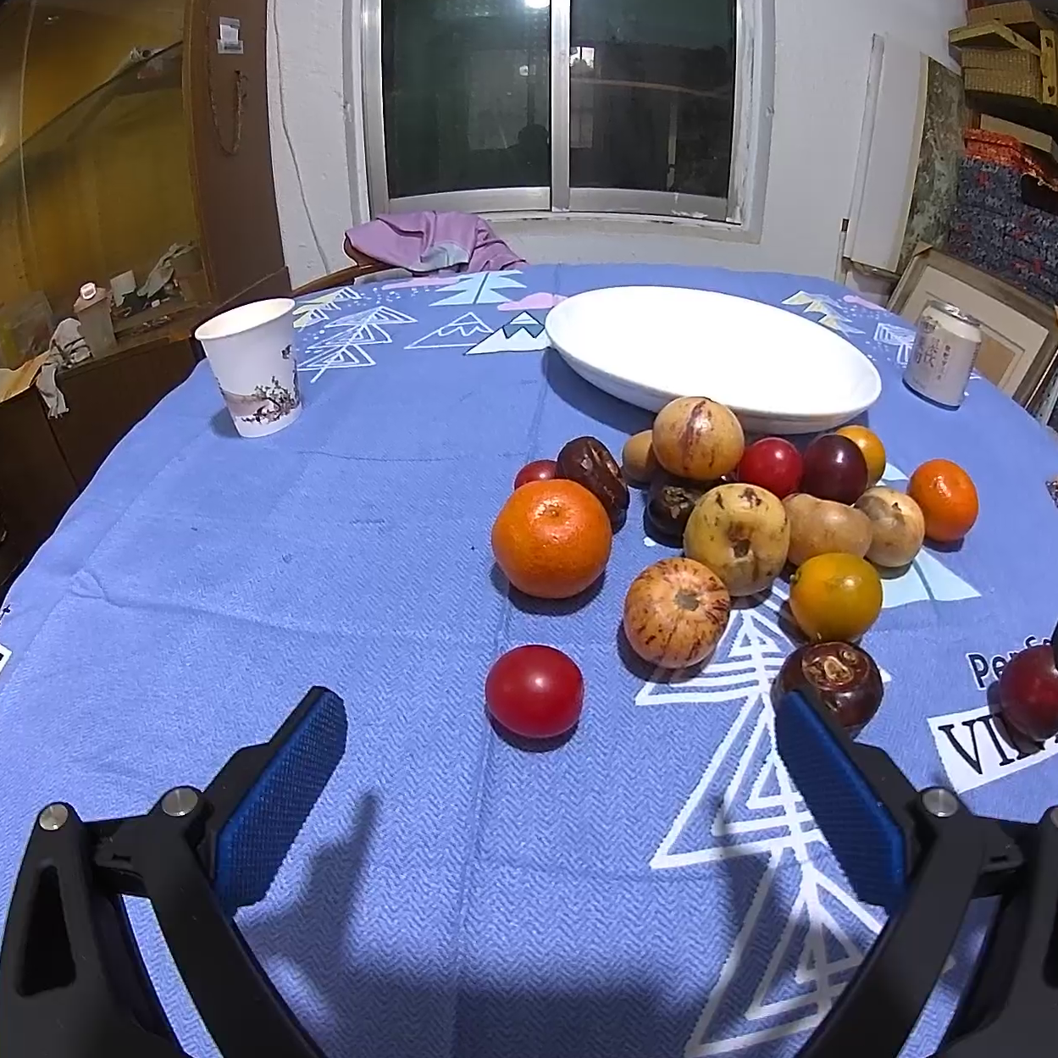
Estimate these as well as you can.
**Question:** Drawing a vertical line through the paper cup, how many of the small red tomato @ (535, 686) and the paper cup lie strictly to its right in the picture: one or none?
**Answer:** one

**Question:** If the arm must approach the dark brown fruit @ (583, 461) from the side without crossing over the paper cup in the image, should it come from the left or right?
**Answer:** right

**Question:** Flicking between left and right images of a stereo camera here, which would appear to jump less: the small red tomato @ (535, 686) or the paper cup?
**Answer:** the paper cup

